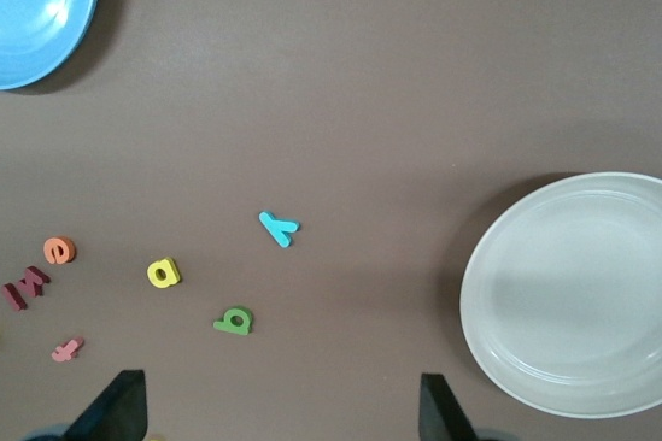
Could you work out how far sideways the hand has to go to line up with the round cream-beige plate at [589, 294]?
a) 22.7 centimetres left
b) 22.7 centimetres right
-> b)
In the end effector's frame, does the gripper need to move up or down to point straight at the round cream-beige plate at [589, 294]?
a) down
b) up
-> a)
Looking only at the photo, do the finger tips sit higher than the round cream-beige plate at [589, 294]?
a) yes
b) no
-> b)
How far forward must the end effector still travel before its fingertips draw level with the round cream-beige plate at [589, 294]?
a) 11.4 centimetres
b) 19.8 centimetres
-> b)
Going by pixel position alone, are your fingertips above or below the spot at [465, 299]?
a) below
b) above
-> a)
